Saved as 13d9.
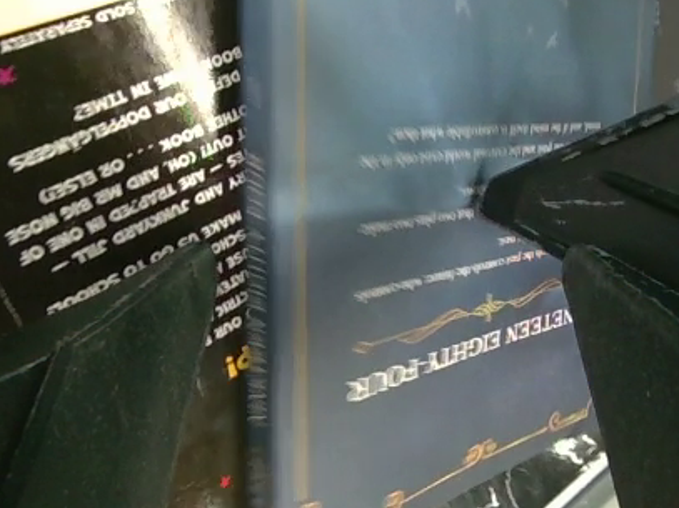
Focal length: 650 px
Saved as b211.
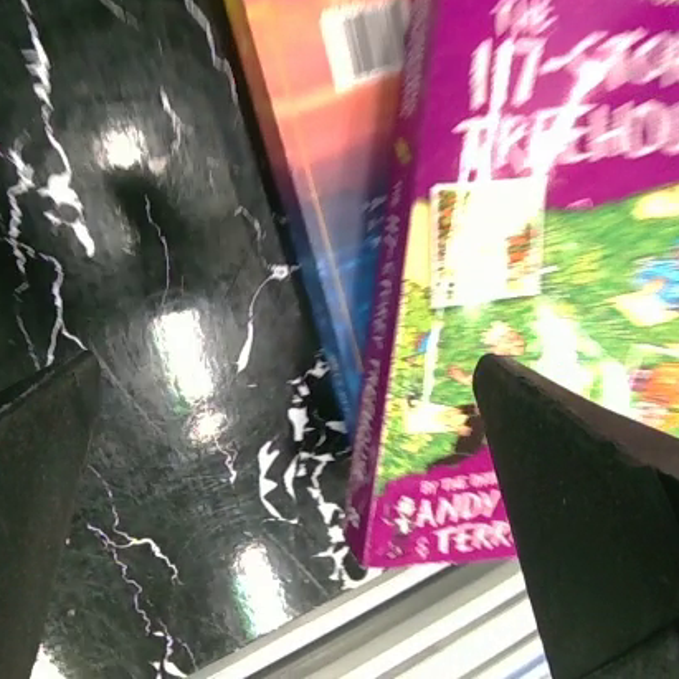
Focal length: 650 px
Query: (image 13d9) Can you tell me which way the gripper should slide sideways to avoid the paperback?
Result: Right
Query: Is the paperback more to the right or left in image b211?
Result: Right
